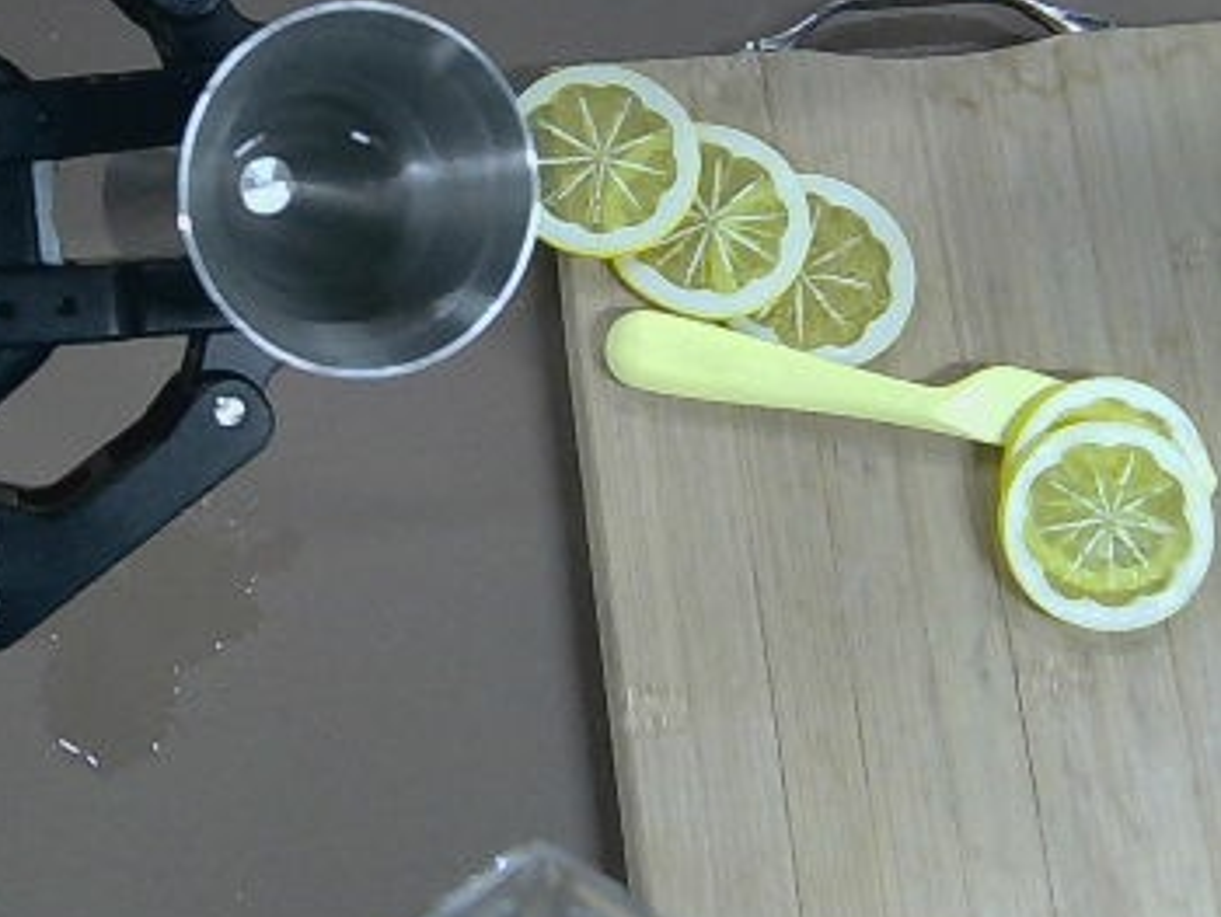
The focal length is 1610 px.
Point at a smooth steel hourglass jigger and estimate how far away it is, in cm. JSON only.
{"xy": [364, 190], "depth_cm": 24.9}
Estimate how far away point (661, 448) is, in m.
0.448
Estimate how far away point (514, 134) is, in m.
0.225
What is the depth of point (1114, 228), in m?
0.468
